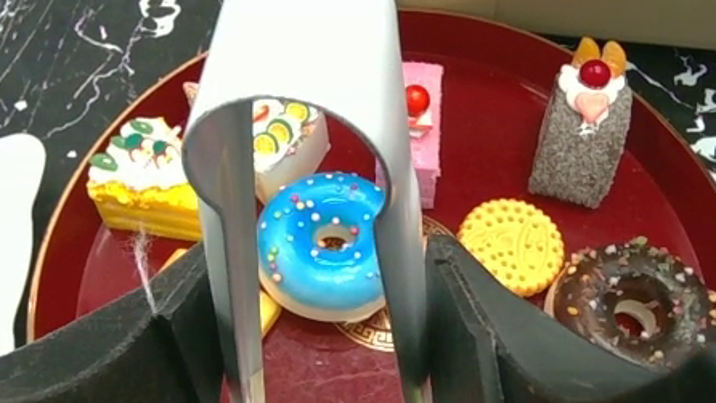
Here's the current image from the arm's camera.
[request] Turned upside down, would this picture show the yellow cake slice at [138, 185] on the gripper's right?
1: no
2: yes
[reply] 2
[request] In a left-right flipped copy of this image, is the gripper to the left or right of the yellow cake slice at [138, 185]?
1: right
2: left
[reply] 2
